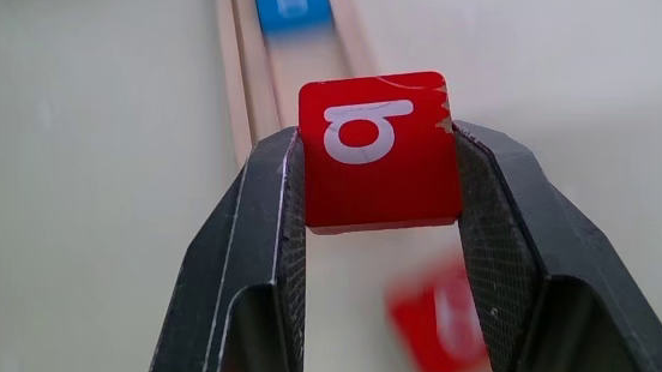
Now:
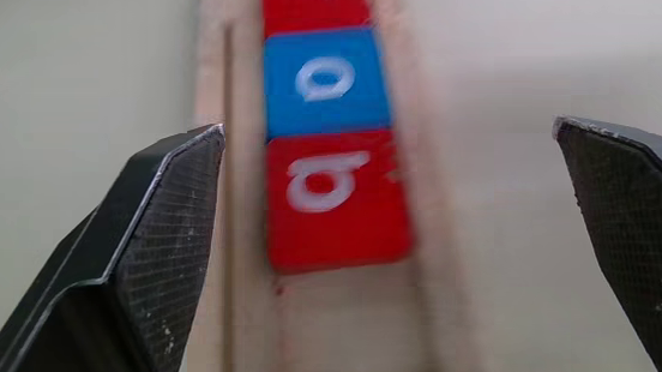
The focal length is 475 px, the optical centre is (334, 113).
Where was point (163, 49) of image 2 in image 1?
out of view
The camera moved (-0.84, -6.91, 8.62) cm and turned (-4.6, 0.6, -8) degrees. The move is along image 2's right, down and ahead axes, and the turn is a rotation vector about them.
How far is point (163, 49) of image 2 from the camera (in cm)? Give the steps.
In image 1: out of view, so can't triangulate
Estimated depth ≈ 13.3 cm
